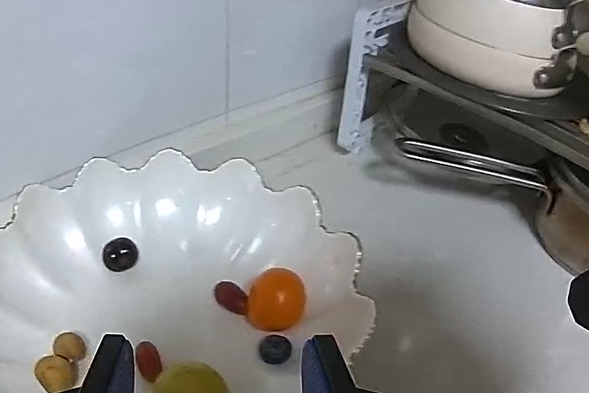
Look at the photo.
**Grasp planning: width of the orange fruit? Reply in plain English.**
The physical width of the orange fruit comes out to 1.6 in.

**closer to camera: the white scalloped bowl or the orange fruit? Reply in plain English.**
Of the white scalloped bowl and the orange fruit, the one in front from the camera's view is the orange fruit.

**Please estimate how far the white scalloped bowl near <202, 227> lies from the orange fruit near <276, 300>. Reply in plain English.**
The white scalloped bowl near <202, 227> and the orange fruit near <276, 300> are 4.3 in apart.

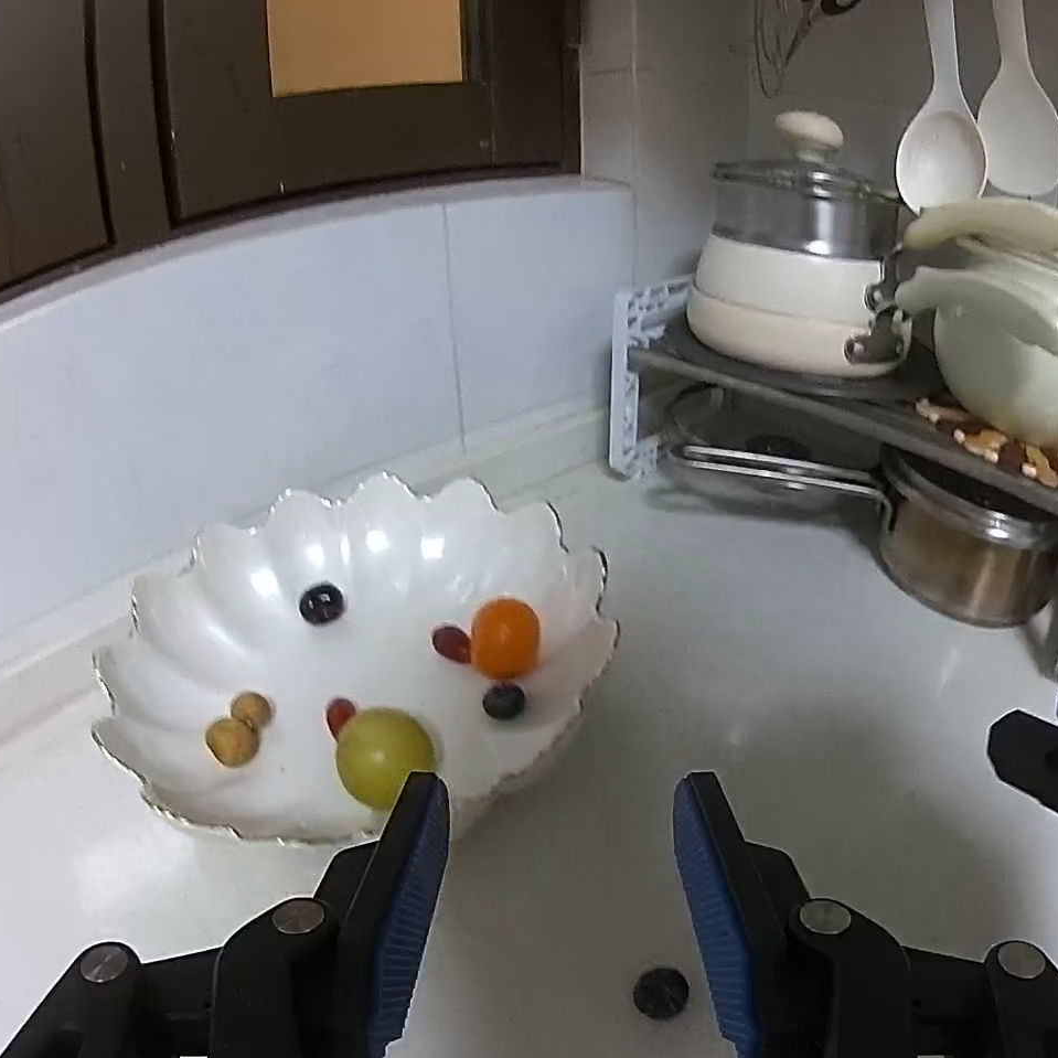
**closer to camera: the white scalloped bowl or the cream kettle near <1037, 338>? Reply in plain English.**
Of the white scalloped bowl and the cream kettle near <1037, 338>, the one in front from the camera's view is the cream kettle.

**Please estimate how far the white scalloped bowl near <412, 562> lies from the orange fruit near <503, 631>. Reply in plain English.**
The white scalloped bowl near <412, 562> and the orange fruit near <503, 631> are 4.6 in apart.

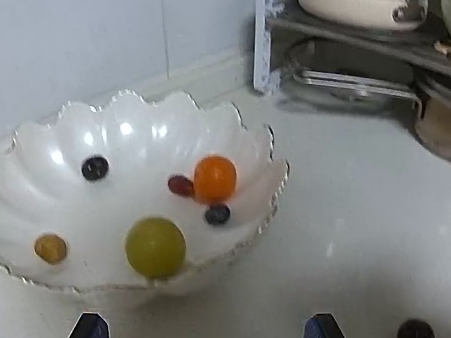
**Please estimate how far the orange fruit near <216, 177> lies from the white scalloped bowl near <33, 189>. Reply in plain English.**
The orange fruit near <216, 177> and the white scalloped bowl near <33, 189> are 7.5 in apart.

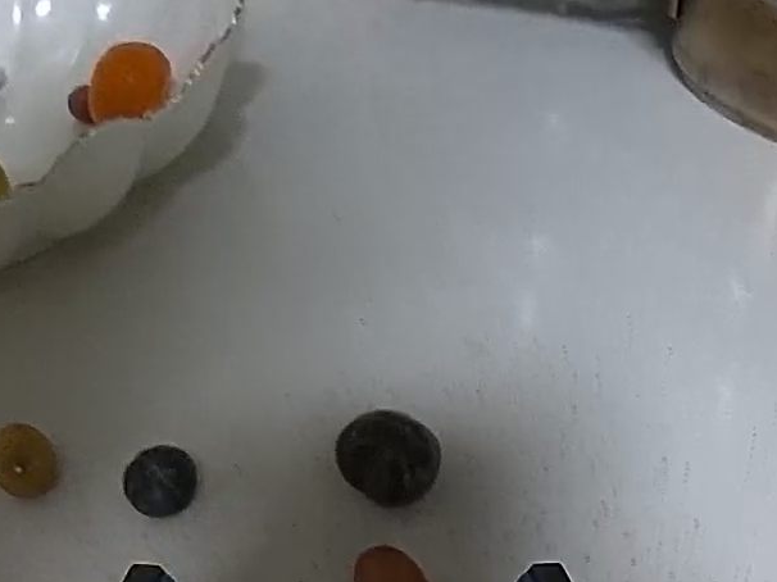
**Please estimate how far the dark blue fruit near <386, 457> lies from the orange oblong fruit near <130, 80>. Reply in plain English.**
The dark blue fruit near <386, 457> and the orange oblong fruit near <130, 80> are 8.7 in apart.

